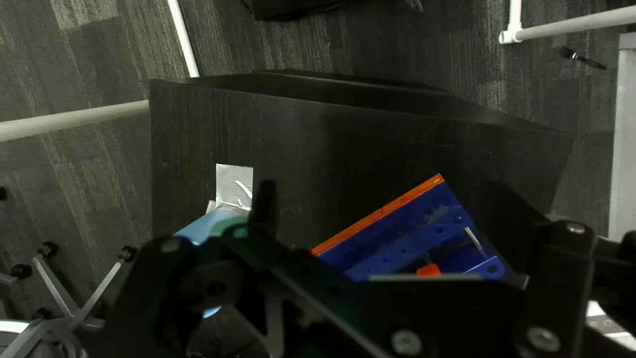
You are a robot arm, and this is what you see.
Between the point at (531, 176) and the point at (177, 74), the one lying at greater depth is the point at (177, 74).
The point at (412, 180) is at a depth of 43cm.
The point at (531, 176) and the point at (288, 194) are 28cm apart.
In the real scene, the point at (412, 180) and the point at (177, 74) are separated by 127cm, point to point.
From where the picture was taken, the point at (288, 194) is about 44cm away.
